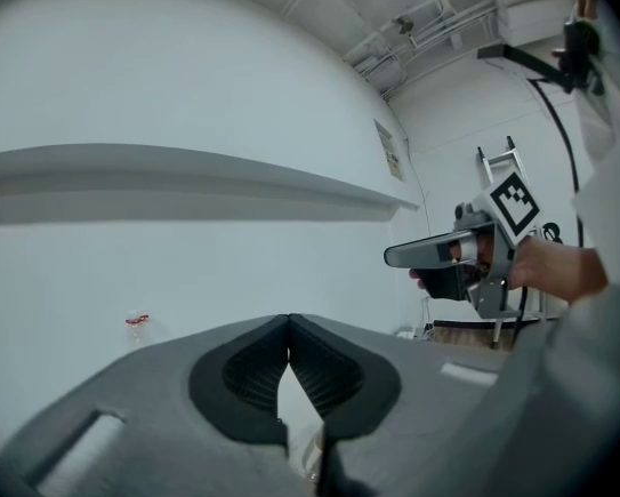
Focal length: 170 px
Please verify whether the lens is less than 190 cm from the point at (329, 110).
Yes

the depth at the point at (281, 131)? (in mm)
537 mm

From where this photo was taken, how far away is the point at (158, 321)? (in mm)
377 mm

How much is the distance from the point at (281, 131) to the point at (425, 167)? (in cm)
205 cm

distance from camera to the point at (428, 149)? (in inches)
67 in

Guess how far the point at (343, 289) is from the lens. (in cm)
94 cm

